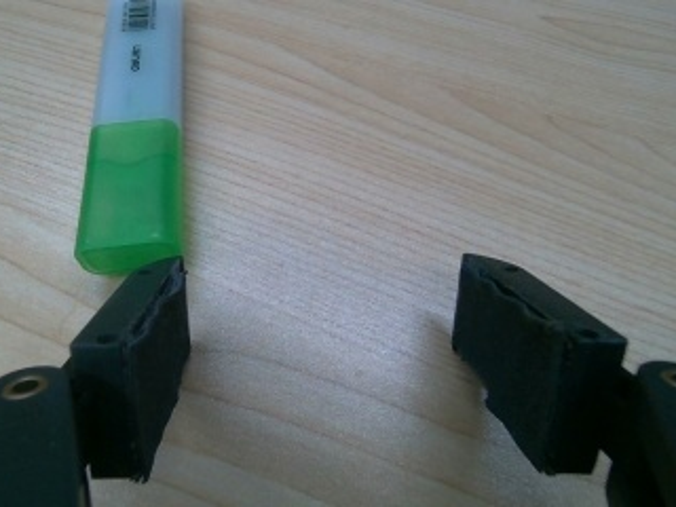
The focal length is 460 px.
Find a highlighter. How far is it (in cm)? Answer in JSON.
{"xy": [132, 199], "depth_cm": 11.0}
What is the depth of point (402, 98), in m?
0.151
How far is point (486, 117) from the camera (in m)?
0.147
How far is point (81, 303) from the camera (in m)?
0.113
